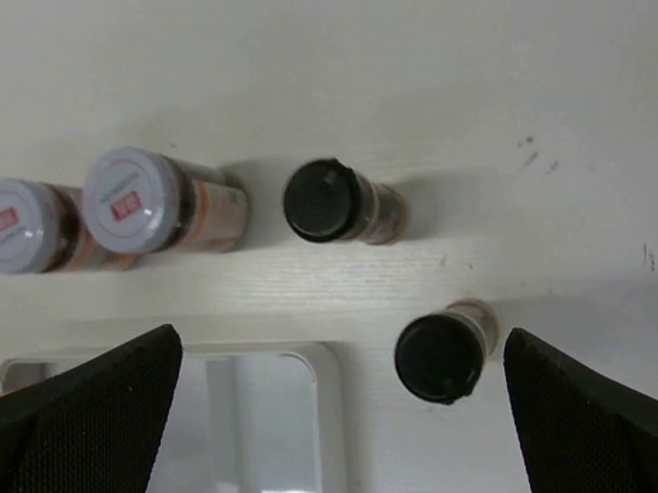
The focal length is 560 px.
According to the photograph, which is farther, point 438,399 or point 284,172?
point 284,172

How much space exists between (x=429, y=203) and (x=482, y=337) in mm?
118

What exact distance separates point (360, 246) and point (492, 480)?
0.171 metres

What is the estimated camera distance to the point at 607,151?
316 mm

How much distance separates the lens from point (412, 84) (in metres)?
0.361

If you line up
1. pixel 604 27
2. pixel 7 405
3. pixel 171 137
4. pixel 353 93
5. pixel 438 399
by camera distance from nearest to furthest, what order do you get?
pixel 7 405, pixel 438 399, pixel 604 27, pixel 353 93, pixel 171 137

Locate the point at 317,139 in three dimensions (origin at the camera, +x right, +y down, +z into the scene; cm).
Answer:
(-0.7, -7.2, 38.5)

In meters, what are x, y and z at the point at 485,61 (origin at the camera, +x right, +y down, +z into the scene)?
(0.097, -0.114, 0.344)

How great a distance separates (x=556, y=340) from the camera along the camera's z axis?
324mm

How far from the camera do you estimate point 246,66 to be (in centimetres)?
40.7

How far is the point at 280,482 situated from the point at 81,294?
0.726ft

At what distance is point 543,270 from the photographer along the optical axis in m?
0.328

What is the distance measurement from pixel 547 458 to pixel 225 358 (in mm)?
320

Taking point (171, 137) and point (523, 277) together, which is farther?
point (171, 137)

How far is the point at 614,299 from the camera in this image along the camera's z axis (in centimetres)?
31.2

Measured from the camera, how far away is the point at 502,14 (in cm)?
34.1

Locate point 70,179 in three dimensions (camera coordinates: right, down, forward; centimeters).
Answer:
(-21.0, -5.4, 46.7)

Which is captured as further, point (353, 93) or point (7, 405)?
point (353, 93)

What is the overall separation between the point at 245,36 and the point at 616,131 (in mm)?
258

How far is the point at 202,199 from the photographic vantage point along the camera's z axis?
346 millimetres

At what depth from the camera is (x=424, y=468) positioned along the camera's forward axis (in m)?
0.352

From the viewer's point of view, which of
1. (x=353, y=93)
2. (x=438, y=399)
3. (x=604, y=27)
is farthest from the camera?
(x=353, y=93)

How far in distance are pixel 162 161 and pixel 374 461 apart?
23.2cm
